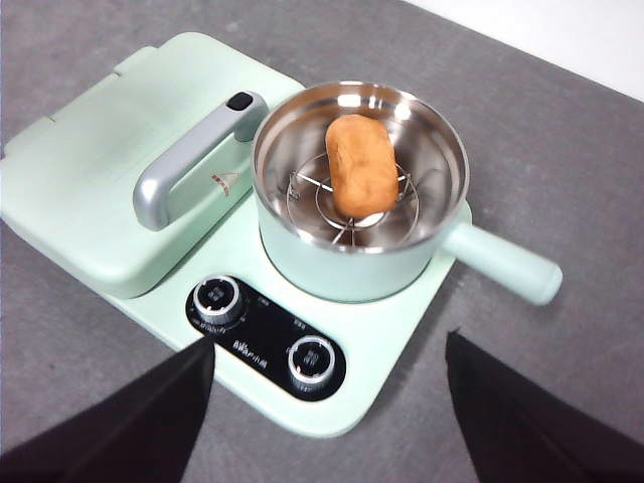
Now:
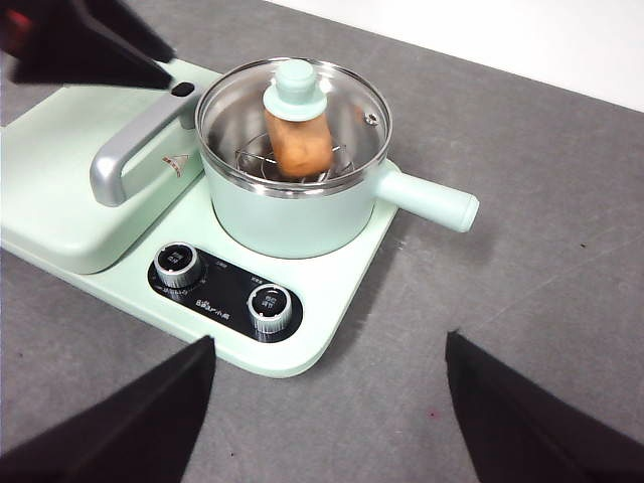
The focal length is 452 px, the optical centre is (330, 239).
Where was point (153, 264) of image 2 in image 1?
[192, 295]
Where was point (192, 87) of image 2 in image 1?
[250, 99]
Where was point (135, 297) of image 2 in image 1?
[171, 329]
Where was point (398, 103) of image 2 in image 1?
[472, 111]
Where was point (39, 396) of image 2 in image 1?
[68, 415]
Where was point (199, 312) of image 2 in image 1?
[236, 356]
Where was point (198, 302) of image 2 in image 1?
[236, 343]
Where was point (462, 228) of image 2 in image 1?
[541, 302]
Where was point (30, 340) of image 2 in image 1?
[63, 351]
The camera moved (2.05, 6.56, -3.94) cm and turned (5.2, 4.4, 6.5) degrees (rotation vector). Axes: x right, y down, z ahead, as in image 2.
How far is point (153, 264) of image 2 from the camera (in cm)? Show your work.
In image 1: (192, 295)
Lens distortion: small
Corrected for the turn = (192, 295) rotated by (-5.2, -4.4, -6.5) degrees = (160, 357)
Shift in y = 357 − 264 = 93 px
Pixels from centre = 357 − 239 = 118 px
Depth = (focal length × move down − pixels from centre × move ahead) ÷ shift = (452 × 6.56 − 118 × (-3.94)) ÷ 93 = (2965.12 − (-464.92)) ÷ 93 = 3430.04 ÷ 93 = 36.9 cm
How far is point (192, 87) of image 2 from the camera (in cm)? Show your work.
In image 1: (250, 99)
Lens distortion: small
Corrected for the turn = (250, 99) rotated by (-5.2, -4.4, -6.5) degrees = (203, 152)
Shift in y = 152 − 87 = 65 px
Pixels from centre = 152 − 239 = -87 px
Depth = (focal length × move down − pixels from centre × move ahead) ÷ shift = (452 × 6.56 − (-87) × (-3.94)) ÷ 65 = (2965.12 − 342.78) ÷ 65 = 2622.34 ÷ 65 = 40.3 cm
